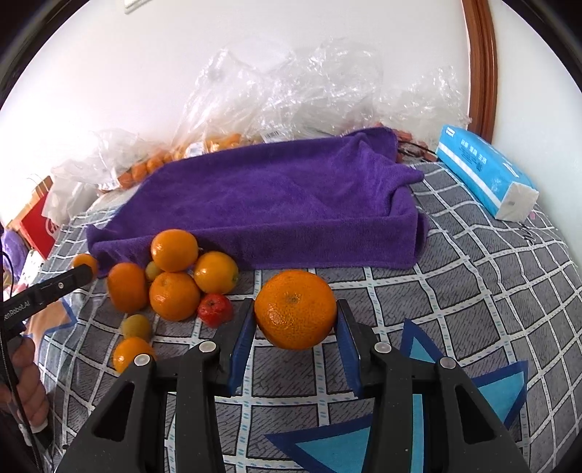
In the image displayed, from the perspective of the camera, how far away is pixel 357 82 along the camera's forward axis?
9.61 inches

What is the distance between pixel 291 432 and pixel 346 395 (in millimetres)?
37

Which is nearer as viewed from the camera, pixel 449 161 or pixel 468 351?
pixel 468 351

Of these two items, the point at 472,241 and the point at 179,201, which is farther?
the point at 179,201

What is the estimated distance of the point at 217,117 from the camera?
35.8 cm

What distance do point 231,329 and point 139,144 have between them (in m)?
0.491

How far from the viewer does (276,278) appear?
11.3 centimetres

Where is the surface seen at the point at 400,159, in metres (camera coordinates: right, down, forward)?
(0.158, -0.132, 0.290)

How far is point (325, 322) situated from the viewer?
99 mm

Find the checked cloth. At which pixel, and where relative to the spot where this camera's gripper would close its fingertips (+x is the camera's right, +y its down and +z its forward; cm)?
[473,284], offset (13.0, -1.0, -0.5)

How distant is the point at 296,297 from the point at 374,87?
0.311m

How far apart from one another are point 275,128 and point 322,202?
0.190m

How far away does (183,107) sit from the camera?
1.303 feet

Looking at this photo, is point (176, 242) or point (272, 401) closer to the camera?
point (272, 401)

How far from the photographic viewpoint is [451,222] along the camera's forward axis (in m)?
0.190

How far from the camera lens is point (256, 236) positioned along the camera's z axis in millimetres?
160

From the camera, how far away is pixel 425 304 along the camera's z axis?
132mm

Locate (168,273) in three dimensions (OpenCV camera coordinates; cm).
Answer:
(-9.3, 1.8, 14.6)
